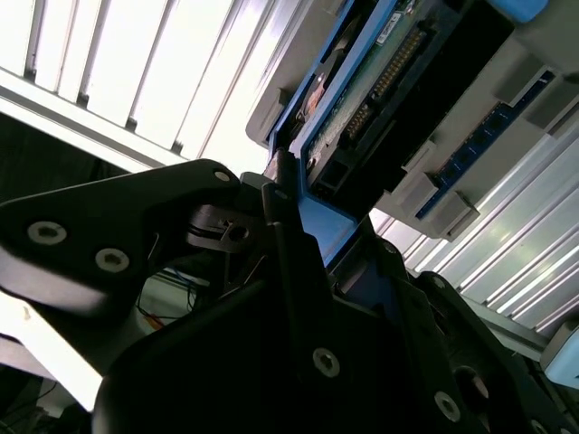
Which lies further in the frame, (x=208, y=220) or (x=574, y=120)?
(x=574, y=120)

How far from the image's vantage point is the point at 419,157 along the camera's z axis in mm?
283

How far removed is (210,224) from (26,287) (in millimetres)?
50

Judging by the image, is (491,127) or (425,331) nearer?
(425,331)

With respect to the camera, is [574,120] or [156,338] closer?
[156,338]

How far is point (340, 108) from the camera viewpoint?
141mm

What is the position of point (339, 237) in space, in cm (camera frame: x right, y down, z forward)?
(2.0, 0.9, 13.8)

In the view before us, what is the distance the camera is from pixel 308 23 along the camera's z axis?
24.2 cm

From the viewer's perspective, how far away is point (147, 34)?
25.5cm

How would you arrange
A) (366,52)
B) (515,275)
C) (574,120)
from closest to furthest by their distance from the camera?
1. (366,52)
2. (574,120)
3. (515,275)

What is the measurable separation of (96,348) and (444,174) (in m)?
0.280

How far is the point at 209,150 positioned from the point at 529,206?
289 mm

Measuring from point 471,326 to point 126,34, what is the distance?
27.9 centimetres

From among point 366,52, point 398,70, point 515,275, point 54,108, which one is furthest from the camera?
point 515,275

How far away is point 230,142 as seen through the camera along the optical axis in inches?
11.69

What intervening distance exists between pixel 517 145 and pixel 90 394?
322 millimetres

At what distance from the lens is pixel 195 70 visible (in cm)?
26.7

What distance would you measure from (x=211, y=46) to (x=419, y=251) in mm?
261

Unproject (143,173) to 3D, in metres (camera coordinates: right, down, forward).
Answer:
(-0.040, -0.011, 0.098)

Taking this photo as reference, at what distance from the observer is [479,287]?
0.376 meters

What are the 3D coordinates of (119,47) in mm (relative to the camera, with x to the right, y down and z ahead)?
(-123, -122, 260)

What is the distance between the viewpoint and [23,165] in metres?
1.210

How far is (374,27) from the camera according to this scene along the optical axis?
132 millimetres
